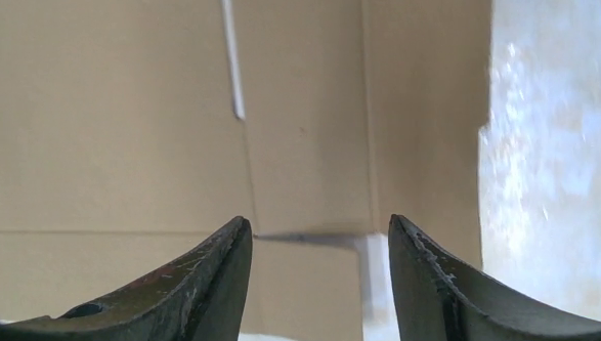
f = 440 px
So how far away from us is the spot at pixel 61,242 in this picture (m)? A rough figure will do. 0.27 metres
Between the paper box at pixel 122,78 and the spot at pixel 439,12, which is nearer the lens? The spot at pixel 439,12
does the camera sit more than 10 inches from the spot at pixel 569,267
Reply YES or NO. NO
